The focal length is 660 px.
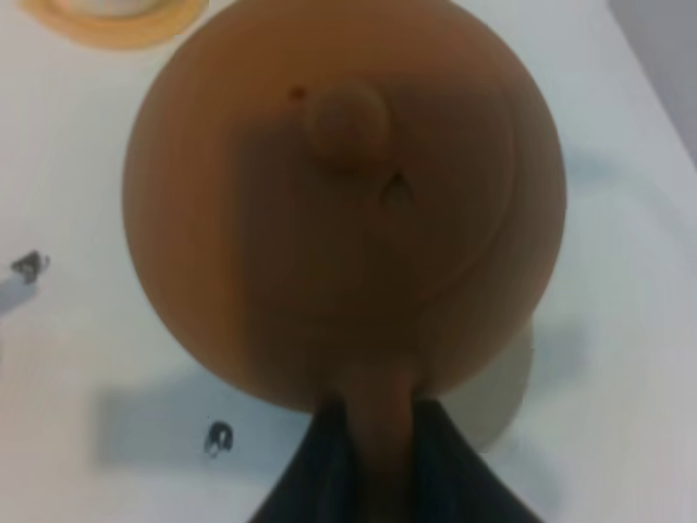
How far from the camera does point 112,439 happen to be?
0.686ft

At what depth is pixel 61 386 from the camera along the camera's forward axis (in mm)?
204

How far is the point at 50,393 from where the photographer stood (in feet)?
0.665

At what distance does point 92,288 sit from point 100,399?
0.035m

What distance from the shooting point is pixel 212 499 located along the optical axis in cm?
22.0

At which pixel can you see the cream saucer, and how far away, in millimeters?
(506, 398), 270 millimeters

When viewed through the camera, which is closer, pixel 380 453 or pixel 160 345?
pixel 380 453

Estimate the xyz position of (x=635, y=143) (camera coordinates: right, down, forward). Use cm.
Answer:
(13.3, -5.6, 31.4)

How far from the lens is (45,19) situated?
21.0 cm

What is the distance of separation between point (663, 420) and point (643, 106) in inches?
5.77

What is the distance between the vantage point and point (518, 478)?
0.270 metres

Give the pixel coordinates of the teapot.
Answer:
(339, 185)

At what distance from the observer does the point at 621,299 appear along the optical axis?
30.2 centimetres

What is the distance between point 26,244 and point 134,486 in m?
0.082

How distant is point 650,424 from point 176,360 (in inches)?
8.42

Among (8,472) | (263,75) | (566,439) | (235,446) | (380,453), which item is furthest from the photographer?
(566,439)

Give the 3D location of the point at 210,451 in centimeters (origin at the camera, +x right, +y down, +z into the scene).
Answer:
(-4.6, 6.2, 22.1)

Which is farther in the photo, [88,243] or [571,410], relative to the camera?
[571,410]

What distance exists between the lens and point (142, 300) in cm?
21.6
